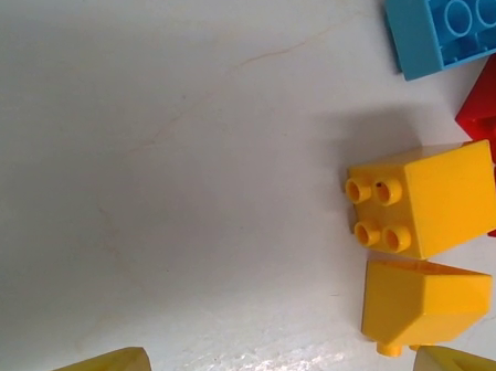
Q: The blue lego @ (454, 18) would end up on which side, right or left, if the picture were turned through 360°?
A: Right
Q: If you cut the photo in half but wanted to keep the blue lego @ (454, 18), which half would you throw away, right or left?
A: Left
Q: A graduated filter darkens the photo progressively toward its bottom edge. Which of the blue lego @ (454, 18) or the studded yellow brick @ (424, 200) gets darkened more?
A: The studded yellow brick
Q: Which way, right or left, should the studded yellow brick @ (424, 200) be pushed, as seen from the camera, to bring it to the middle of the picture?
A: Left
